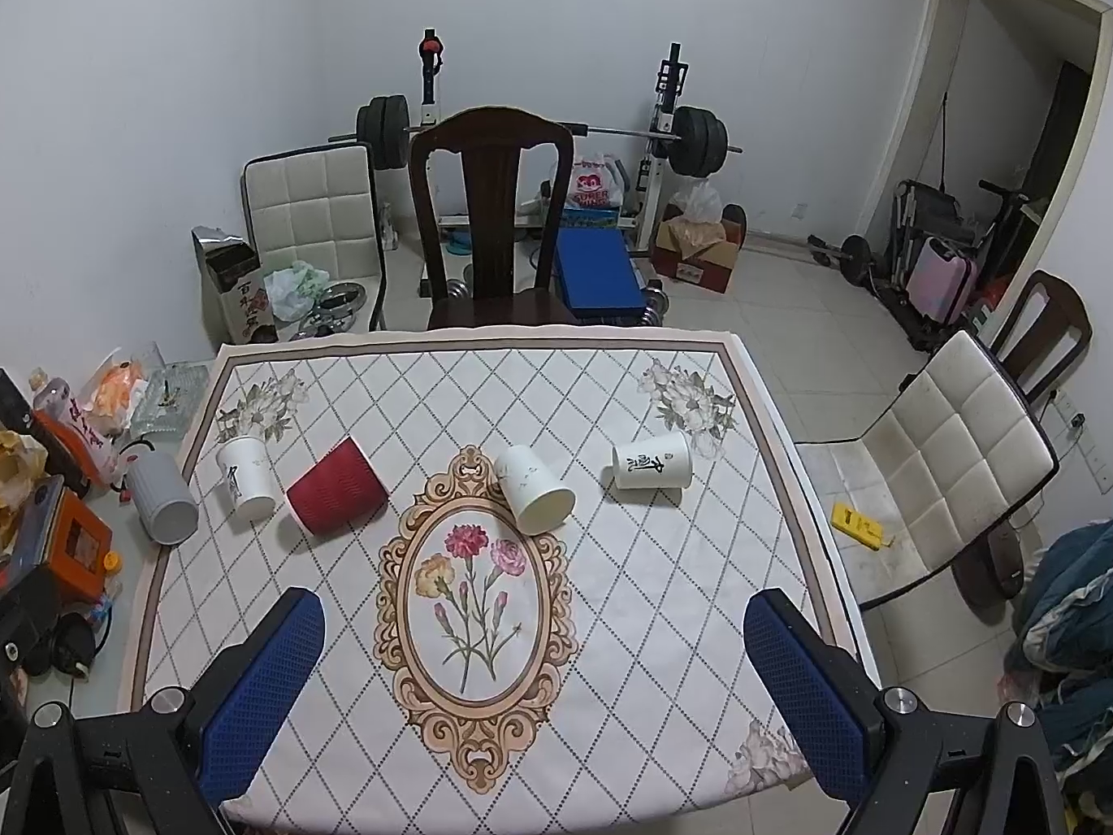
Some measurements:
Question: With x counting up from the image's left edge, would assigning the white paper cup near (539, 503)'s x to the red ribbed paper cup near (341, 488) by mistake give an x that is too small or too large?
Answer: too large

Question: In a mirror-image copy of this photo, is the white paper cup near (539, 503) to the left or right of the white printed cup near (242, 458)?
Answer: left

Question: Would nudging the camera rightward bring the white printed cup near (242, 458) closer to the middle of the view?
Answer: no

